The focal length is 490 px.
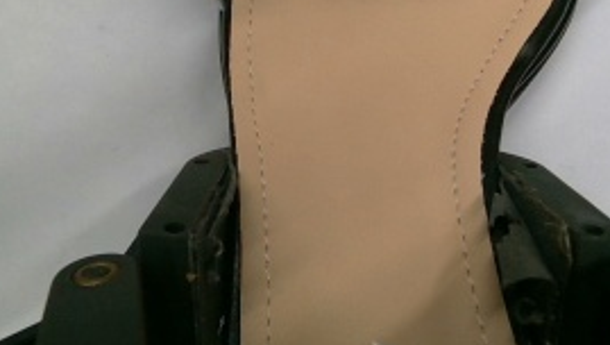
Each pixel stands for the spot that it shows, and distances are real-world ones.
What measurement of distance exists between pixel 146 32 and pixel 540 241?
0.351ft

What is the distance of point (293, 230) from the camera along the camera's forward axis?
84 millimetres

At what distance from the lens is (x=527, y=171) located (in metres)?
0.087

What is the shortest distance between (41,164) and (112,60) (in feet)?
0.105

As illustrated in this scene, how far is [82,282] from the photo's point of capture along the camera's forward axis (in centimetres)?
6.6

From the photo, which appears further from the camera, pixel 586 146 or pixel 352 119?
pixel 586 146

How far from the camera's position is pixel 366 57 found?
91mm

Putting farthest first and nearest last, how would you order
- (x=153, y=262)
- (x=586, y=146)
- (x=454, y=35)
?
(x=586, y=146) → (x=454, y=35) → (x=153, y=262)

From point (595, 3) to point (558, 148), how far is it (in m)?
0.041

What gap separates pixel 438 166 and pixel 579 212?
0.023m

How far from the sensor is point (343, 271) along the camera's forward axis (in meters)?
0.080

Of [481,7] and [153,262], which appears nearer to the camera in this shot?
[153,262]

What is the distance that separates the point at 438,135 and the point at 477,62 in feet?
0.052

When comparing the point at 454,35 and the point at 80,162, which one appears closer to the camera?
the point at 454,35

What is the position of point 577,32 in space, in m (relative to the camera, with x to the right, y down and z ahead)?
(0.071, -0.036, 0.124)

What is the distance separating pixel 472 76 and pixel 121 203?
0.286ft

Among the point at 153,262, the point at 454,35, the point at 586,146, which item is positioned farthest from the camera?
the point at 586,146

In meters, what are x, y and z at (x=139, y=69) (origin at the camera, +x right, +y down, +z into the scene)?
(-0.043, -0.027, 0.129)

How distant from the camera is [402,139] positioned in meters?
0.086

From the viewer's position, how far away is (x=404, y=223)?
8.2cm

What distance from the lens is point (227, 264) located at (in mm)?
81

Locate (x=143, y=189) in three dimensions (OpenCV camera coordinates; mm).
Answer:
(-40, 4, 123)

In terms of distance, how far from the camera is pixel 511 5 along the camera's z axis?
90mm
